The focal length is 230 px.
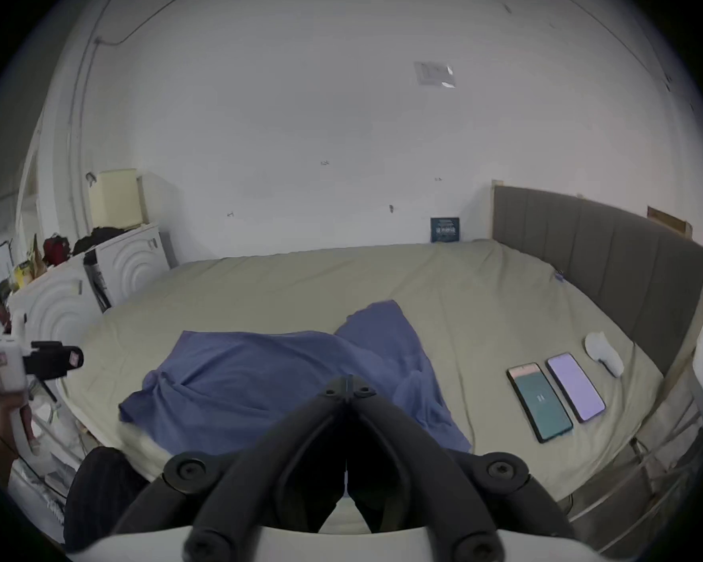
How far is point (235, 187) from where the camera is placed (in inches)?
46.70

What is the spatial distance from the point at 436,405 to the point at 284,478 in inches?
12.16

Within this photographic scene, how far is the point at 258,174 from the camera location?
1.153 meters

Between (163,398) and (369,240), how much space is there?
1180mm

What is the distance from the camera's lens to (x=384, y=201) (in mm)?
1185

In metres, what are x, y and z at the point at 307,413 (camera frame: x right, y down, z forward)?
(-0.016, 0.050, 0.074)

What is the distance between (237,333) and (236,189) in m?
1.065

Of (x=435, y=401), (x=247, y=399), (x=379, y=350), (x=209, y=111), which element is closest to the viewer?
(x=435, y=401)

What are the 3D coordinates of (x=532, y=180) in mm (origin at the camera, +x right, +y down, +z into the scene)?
(1136, -626, 1023)

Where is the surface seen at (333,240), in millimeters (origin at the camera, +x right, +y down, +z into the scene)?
(-102, -233, 1292)

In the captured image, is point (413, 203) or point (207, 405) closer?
point (207, 405)

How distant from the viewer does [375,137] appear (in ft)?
3.419

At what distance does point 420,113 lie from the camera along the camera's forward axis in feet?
3.157

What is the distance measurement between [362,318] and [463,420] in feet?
1.040

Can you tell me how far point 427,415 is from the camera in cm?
27.6

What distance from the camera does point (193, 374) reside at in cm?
37.1

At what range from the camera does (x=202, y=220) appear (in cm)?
128.3

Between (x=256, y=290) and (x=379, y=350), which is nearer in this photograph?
(x=379, y=350)

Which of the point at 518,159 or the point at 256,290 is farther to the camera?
the point at 518,159

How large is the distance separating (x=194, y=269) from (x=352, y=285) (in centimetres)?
100.9

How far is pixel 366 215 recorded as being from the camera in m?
1.223

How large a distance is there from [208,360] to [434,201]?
1.247 m

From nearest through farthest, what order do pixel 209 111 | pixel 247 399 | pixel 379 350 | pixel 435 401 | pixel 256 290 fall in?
pixel 435 401, pixel 247 399, pixel 379 350, pixel 256 290, pixel 209 111
